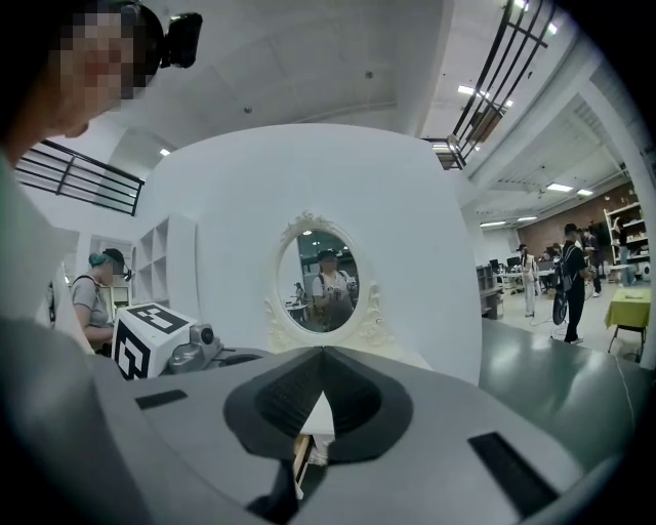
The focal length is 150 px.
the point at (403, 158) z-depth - 79 centimeters
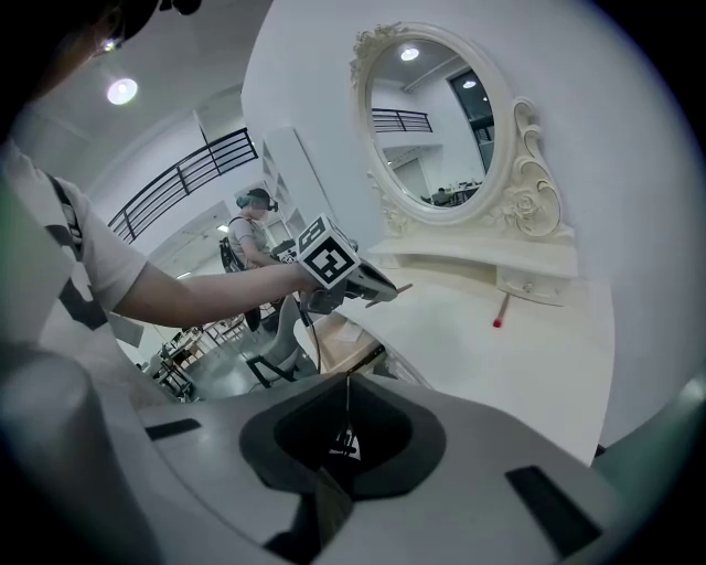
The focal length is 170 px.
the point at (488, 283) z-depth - 38 centimeters
